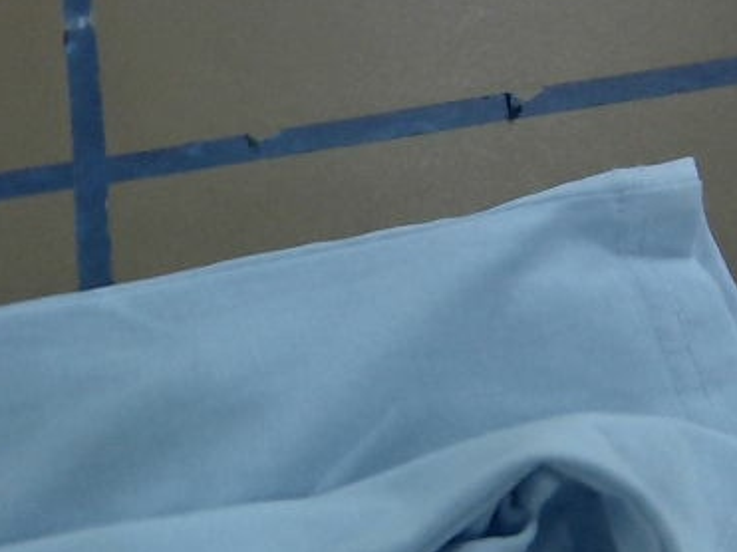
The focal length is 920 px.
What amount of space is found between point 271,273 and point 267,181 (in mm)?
37

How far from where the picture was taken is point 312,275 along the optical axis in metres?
0.239

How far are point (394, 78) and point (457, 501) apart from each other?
0.139 meters

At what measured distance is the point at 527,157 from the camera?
268mm

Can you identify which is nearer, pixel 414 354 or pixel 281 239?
pixel 414 354

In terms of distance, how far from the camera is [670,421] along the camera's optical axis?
0.215 metres

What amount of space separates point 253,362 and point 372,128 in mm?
86

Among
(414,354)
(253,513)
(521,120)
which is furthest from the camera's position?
(521,120)

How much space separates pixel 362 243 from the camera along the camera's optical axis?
243 mm

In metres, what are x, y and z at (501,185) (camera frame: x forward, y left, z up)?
(0.263, -0.037, 0.025)

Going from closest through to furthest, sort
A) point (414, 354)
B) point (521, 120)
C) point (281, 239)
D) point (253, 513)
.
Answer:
1. point (253, 513)
2. point (414, 354)
3. point (281, 239)
4. point (521, 120)

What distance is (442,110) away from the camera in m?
0.277

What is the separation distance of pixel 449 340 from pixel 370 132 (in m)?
0.075

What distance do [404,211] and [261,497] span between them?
9.0cm

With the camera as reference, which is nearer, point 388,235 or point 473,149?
point 388,235

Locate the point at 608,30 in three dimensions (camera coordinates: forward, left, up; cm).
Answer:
(29.4, -7.4, 7.5)

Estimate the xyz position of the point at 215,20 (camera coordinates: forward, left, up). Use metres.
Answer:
(0.297, 0.049, 0.082)

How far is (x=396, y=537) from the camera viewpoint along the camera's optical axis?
0.198 metres

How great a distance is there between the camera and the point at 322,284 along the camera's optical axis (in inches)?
9.34

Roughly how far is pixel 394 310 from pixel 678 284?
0.238 feet

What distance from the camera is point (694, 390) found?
22.9 cm

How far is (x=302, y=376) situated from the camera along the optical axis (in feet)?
0.738
